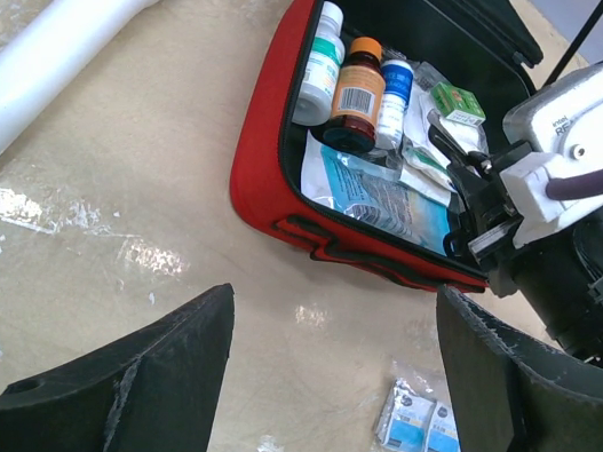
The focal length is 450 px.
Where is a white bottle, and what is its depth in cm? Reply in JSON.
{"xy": [326, 54], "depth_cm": 34.3}
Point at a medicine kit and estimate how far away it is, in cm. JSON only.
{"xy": [423, 7], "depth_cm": 38.4}
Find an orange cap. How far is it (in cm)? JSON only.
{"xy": [367, 45], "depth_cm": 38.4}
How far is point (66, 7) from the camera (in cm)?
25.9
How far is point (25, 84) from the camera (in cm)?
24.3
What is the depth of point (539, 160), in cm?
15.0
